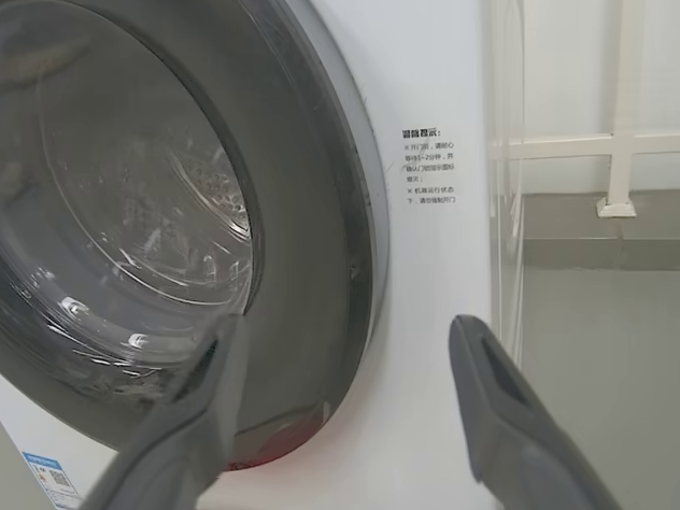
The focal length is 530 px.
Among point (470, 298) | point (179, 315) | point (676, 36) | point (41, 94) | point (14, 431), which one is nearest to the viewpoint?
point (470, 298)

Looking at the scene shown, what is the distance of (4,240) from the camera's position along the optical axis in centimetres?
45.1

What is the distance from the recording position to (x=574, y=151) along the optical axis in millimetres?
962

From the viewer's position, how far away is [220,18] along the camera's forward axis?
253 mm

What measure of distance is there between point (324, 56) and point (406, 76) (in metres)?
0.044

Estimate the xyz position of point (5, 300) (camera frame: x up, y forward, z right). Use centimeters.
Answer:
(-4.1, 45.5, -29.5)

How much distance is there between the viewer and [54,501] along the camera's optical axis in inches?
25.72

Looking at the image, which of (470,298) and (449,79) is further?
(470,298)

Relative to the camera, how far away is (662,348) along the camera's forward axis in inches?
31.03

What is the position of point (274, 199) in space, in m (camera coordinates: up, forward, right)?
(0.030, 0.288, -0.035)

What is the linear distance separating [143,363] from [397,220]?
0.270 metres

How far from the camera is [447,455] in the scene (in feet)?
1.255

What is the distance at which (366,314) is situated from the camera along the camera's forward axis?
301 mm

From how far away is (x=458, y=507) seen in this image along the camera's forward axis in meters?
0.403

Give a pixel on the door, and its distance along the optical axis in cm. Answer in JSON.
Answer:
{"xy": [117, 180], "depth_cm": 42.2}

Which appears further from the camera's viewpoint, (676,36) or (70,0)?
(676,36)

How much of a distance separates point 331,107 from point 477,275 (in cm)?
13.2

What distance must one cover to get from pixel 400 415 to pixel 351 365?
0.087m
